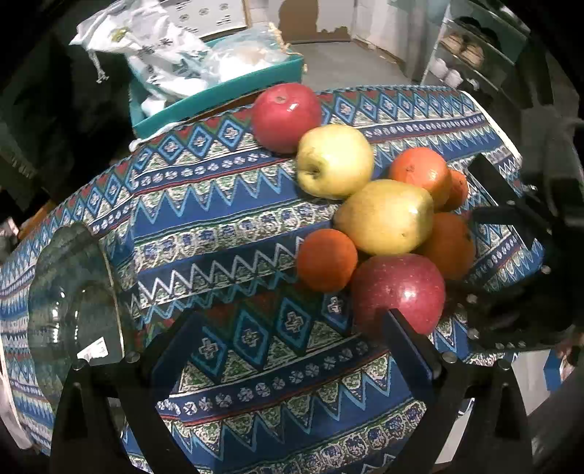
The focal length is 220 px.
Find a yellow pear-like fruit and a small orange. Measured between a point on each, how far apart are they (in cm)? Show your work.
Yellow pear-like fruit: pixel (335, 163), depth ≈ 16.0 cm
Small orange: pixel (327, 254), depth ≈ 15.0 cm
Gap across the image ≈ 6.9 cm
Depth gap = 16.0 − 15.0 = 1.0 cm
Straight-line distance = √(gap across the image² + depth gap²) = √(6.9² + 1.0²) = 7.0 cm
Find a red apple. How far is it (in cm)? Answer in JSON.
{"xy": [284, 111], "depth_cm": 17.3}
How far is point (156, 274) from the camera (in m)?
0.158
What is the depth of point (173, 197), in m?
0.187
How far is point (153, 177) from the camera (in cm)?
18.8
